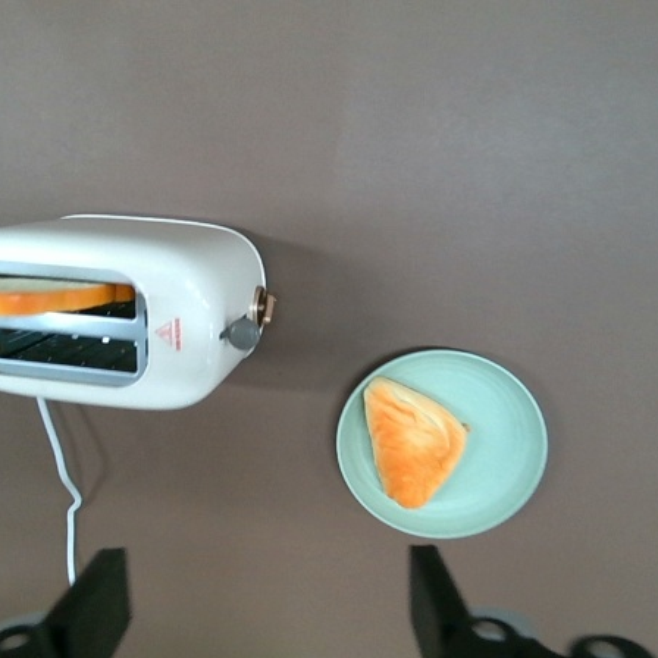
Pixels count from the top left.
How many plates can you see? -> There is one plate.
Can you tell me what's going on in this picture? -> A white toaster with a slice of bread in one slot sits on a brownish-grey surface near a pale green plate holding a triangular piece of bread, with dark gripper fingers at the bottom edge.
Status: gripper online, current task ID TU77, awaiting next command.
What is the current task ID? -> The current task ID is TU77.
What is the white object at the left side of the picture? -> A toaster
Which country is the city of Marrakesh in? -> Marrakesh is in Morocco.
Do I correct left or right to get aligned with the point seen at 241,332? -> left
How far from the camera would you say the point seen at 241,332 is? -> 418 mm
